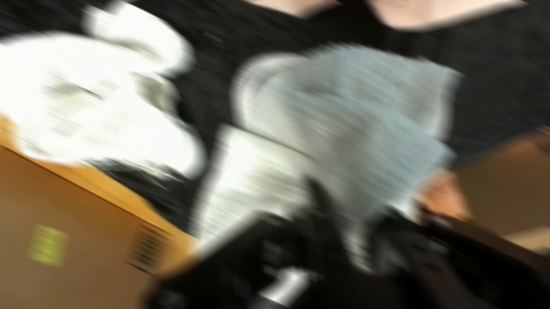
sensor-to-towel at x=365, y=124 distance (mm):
146
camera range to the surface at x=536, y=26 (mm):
325
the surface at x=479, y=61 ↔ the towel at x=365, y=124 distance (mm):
292
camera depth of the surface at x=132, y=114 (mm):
367
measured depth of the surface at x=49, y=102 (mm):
339
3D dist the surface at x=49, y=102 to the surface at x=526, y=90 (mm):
541
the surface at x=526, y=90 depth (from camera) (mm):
373
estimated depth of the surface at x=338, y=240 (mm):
101
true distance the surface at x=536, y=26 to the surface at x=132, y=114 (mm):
445
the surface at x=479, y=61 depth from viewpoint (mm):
352
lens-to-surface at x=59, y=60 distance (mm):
312
